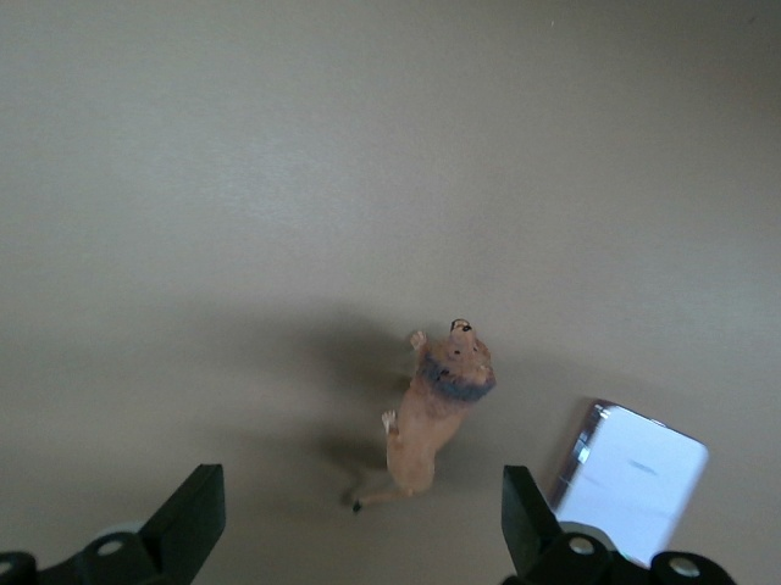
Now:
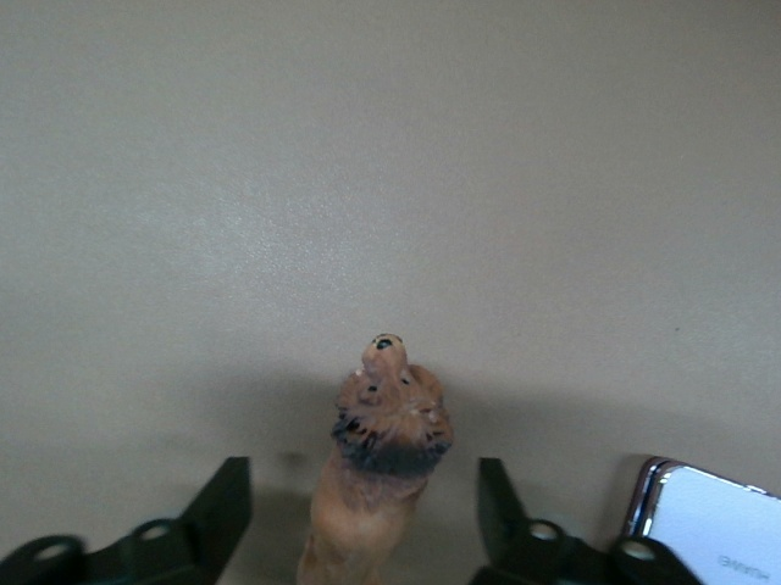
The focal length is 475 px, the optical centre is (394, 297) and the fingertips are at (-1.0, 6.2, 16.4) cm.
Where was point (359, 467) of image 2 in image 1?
[446, 395]
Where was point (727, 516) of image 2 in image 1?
[638, 437]
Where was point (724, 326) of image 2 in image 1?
[657, 319]
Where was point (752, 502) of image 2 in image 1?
[653, 430]
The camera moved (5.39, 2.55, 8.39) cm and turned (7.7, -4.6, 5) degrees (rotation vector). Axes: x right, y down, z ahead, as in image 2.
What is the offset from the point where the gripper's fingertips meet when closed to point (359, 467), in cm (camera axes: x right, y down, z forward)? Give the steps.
Same point in image 1: (446, 395)
Lens distortion: small
Without the rotation = (446, 395) rotated by (-7.7, 4.6, -5) degrees = (499, 459)
Shift in x = 499 - 359 = 140 px
Pixels from centre = 499 - 394 = 105 px
Depth = (focal length * move right - pixels from centre * move ahead) / shift = (475 * 5.39 - 105 * 8.39) / 140 = (2560.25 - 880.95) / 140 = 1679.3 / 140 = 12.0 cm
Right of the camera = (x - centre x) * depth / focal length = (359 - 394) * 12.0 / 475 = -0.9 cm
Down from the camera = (y - centre y) * depth / focal length = (467 - 297) * 12.0 / 475 = 4.3 cm
Offset = (right, down, depth) - fingertips = (-0.9, 4.3, 12.0) - (-1.0, 6.2, 16.4) = (0.1, -1.9, -4.4) cm
Between the fingers? no
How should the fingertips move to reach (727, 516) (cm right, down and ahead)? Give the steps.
Same point in image 1: (638, 437)
Lens distortion: small
Without the rotation = (638, 437) rotated by (-7.7, 4.6, -5) degrees = (718, 492)
Shift in y = 492 - 516 = -24 px
Pixels from centre = 492 - 297 = 195 px
Depth = (focal length * move down - pixels from centre * move ahead) / shift = (475 * 2.55 - 195 * 8.39) / (-24) = (1211.25 - 1636.05) / (-24) = -424.8 / (-24) = 17.7 cm
Right of the camera: about 12.6 cm
Down from the camera: about 8.2 cm
Offset = (right, down, depth) - fingertips = (12.6, 8.2, 17.7) - (-1.0, 6.2, 16.4) = (13.6, 2.0, 1.3) cm
Between the fingers? no
